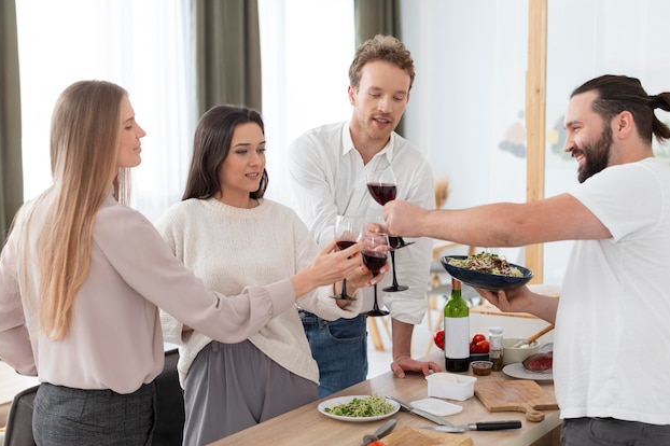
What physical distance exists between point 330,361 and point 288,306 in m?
0.75

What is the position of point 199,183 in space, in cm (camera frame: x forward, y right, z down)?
(238, -42, -12)

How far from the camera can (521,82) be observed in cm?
580

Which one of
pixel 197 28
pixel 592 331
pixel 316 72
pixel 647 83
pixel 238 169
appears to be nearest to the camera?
pixel 592 331

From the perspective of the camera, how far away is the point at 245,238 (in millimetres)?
2314

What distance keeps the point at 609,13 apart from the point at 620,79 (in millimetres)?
2875

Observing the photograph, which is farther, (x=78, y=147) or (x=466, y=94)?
(x=466, y=94)

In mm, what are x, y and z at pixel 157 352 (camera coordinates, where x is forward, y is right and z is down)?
(1950, -447, 327)

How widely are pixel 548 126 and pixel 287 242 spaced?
2.79m

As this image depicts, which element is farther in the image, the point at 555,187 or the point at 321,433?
the point at 555,187

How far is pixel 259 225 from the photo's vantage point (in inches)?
93.1

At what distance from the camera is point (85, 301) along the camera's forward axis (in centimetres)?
181

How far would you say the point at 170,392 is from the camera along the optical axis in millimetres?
2427

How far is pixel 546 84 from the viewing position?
15.4 ft

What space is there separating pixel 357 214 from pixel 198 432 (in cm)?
99

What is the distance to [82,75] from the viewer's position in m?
4.92

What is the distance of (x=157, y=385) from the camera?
2395 millimetres

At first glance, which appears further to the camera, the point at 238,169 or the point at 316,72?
the point at 316,72

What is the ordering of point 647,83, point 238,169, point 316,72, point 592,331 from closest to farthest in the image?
1. point 592,331
2. point 238,169
3. point 647,83
4. point 316,72

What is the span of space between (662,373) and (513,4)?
16.6ft

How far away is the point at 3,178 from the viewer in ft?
14.5

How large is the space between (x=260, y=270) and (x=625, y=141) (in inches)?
42.0

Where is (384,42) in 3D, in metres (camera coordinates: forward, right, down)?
(2.70, 0.17, -0.63)
